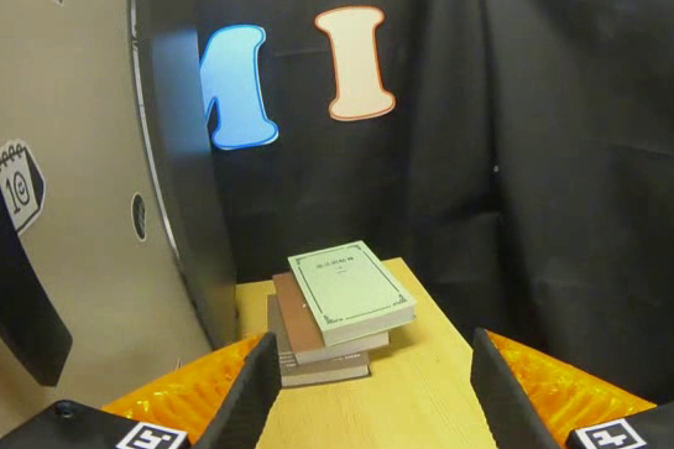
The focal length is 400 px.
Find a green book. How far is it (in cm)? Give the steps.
Pixel: (356, 298)
Opposite edges: (307, 302), (394, 277)
Size in pixels = sqrt((394 - 307)^2 + (302 - 277)^2) = 91 px
Actual size ≈ 15.3 cm
Distance from the camera = focal length * actual size / size in pixels = 400 * 15.3 / 91 = 67.3 cm
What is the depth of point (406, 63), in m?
0.884
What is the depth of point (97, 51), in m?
0.218
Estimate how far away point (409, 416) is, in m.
0.505
